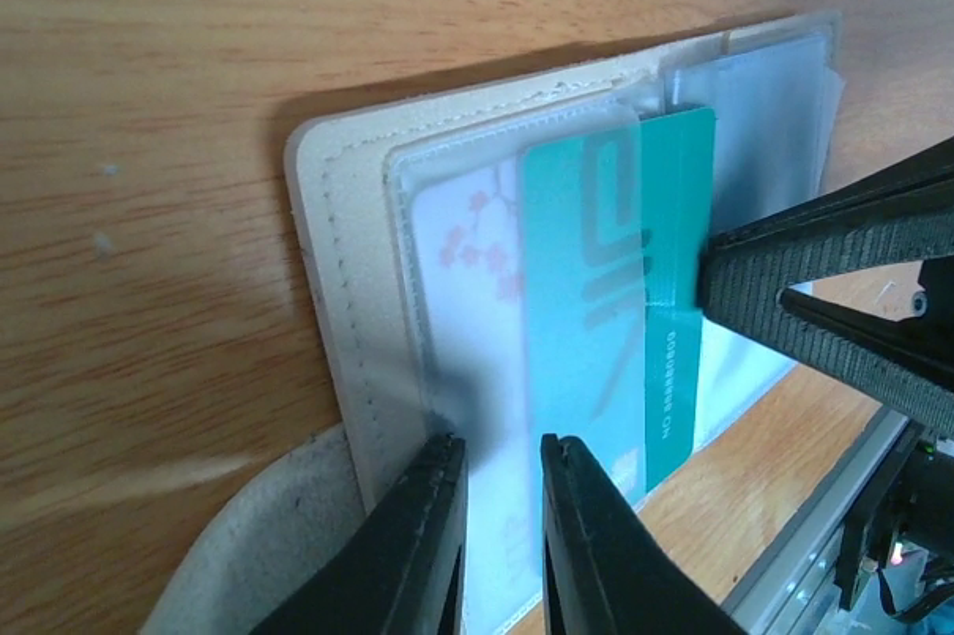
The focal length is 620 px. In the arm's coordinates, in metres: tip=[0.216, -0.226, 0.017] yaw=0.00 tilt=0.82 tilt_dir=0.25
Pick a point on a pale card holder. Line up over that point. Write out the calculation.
Pale card holder: at (415, 193)
Going straight down, the gripper lands at: (476, 454)
Gap right in the picture ≈ -0.011 m
Gap up in the picture ≈ 0.044 m
Picture right, in the arm's axes = (cos(yaw), sin(yaw)) = (cos(0.00), sin(0.00)) = (1.000, 0.000)
Picture up, in the arm's axes = (-sin(yaw), cos(yaw)) = (0.000, 1.000)
Move = gap right * picture right + gap up * picture up = -0.011 * (1.000, 0.000) + 0.044 * (0.000, 1.000) = (-0.011, 0.044) m
Target = tip + move = (0.216, -0.226) + (-0.011, 0.044) = (0.205, -0.182) m
Distance to move = sqrt((-0.011)^2 + 0.044^2) = 0.045 m
Lined up to begin with (within 0.02 m)? 0.045 >= 0.02, so no
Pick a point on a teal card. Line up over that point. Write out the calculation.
Teal card: at (618, 197)
Going straight down, the gripper lands at: (476, 454)
Gap right in the picture ≈ 0.031 m
Gap up in the picture ≈ 0.038 m
Picture right, in the arm's axes = (cos(yaw), sin(yaw)) = (cos(0.00), sin(0.00)) = (1.000, 0.000)
Picture up, in the arm's axes = (-sin(yaw), cos(yaw)) = (0.000, 1.000)
Move = gap right * picture right + gap up * picture up = 0.031 * (1.000, 0.000) + 0.038 * (0.000, 1.000) = (0.031, 0.038) m
Target = tip + move = (0.216, -0.226) + (0.031, 0.038) = (0.247, -0.188) m
Distance to move = sqrt(0.031^2 + 0.038^2) = 0.049 m
Lined up to begin with (within 0.02 m)? 0.049 >= 0.02, so no
